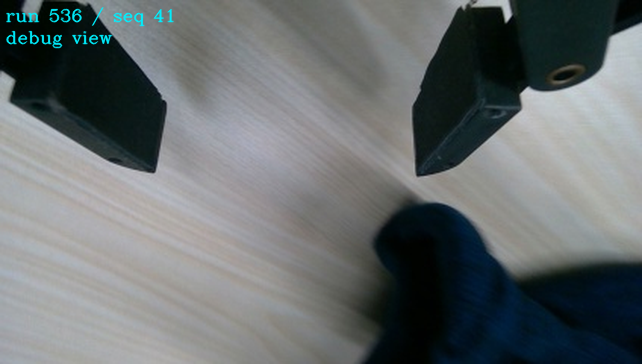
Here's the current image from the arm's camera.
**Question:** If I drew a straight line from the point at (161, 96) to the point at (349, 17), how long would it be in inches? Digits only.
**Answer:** 2.7

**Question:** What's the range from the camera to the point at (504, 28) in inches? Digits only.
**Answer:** 2.6

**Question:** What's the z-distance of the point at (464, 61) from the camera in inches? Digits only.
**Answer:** 2.6

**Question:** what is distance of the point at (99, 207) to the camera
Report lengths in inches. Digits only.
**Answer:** 5.3

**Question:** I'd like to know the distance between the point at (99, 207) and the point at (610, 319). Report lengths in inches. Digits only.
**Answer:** 9.0

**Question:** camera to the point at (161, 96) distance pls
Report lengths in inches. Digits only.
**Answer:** 4.4

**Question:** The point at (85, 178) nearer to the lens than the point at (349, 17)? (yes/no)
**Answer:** No.

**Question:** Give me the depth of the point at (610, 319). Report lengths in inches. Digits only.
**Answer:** 5.8

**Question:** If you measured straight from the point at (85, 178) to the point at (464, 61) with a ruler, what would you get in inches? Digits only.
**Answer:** 5.4

